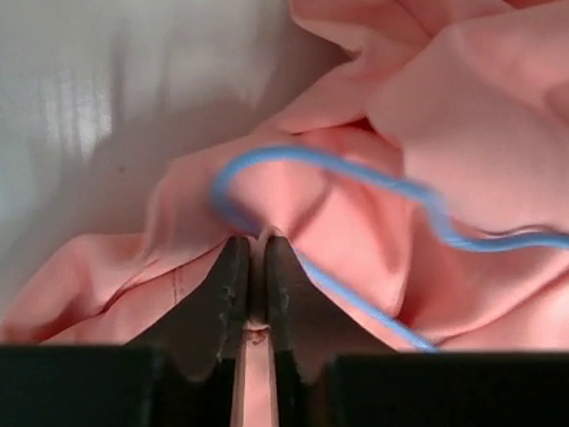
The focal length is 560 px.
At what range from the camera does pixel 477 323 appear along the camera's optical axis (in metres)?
0.172

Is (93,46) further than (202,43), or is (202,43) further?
(202,43)

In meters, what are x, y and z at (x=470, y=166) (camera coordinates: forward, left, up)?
(0.152, -0.050, 0.013)

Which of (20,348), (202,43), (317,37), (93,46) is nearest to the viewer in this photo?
(20,348)

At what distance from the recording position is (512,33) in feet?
0.491

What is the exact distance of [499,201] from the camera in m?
0.155

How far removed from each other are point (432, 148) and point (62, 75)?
0.100 m

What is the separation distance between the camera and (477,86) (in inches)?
5.97

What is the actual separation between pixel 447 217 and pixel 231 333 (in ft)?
0.296

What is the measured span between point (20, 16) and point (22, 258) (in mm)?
63

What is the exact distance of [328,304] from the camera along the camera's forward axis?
98 millimetres

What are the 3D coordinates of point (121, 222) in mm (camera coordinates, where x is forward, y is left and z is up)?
(165, 49, -2)

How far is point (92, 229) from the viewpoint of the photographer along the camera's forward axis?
159mm

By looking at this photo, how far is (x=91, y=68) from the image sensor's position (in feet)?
0.476

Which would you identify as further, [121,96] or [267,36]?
[267,36]

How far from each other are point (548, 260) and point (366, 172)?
0.191ft

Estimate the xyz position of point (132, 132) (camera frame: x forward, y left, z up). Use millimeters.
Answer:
(158, 44, 24)

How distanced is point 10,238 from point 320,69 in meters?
0.115

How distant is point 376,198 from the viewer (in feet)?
0.541

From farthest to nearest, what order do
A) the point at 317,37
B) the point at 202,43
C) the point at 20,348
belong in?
the point at 317,37 > the point at 202,43 > the point at 20,348

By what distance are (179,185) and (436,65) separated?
0.079 metres

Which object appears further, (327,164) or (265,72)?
(265,72)

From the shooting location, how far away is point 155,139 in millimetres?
163
